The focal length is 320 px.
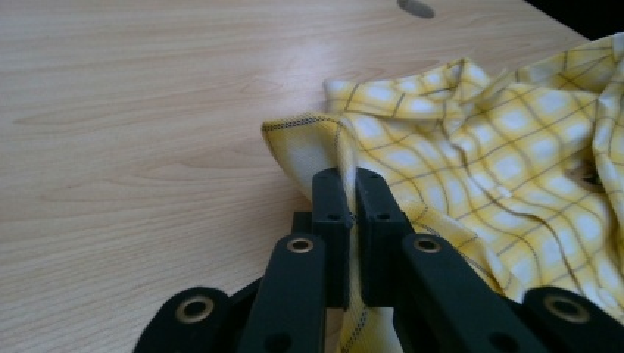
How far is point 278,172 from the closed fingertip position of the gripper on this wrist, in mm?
78

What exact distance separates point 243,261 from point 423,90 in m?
0.197

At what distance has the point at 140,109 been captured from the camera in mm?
193

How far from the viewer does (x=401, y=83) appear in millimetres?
258

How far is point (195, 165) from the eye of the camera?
17.6 cm

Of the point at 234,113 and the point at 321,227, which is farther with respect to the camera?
the point at 234,113

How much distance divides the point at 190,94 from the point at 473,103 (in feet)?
0.669

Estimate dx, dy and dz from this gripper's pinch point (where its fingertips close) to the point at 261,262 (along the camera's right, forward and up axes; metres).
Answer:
(-0.034, 0.036, -0.033)

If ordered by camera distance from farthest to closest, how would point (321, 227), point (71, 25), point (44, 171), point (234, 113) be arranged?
point (71, 25)
point (234, 113)
point (44, 171)
point (321, 227)

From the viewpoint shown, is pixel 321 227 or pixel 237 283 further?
pixel 237 283

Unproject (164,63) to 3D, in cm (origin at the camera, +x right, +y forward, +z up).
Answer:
(-10.5, 22.4, 8.0)

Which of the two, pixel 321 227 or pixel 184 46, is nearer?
pixel 321 227

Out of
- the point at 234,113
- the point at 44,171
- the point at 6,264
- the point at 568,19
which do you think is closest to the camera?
the point at 6,264

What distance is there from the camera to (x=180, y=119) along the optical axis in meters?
0.195

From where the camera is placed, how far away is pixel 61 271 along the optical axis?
0.424 feet

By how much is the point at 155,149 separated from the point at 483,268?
0.614ft

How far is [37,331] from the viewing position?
0.116 meters

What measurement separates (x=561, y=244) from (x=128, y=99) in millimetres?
274

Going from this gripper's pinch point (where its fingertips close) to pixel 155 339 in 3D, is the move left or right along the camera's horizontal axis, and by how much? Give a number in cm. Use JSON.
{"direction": "left", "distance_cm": 3.5}

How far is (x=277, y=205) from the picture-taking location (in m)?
0.171

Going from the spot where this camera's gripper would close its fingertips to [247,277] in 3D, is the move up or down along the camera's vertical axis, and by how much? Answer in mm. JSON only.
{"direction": "down", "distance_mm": 38}

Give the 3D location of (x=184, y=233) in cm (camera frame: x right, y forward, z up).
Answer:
(-6.0, 15.1, -2.7)

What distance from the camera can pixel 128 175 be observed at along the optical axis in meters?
0.163

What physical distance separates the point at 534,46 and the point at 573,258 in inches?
12.71

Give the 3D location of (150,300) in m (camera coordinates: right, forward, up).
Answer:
(-0.066, 0.130, -0.051)

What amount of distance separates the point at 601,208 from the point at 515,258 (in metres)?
0.084

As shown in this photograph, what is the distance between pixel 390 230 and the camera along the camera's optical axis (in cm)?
8.0
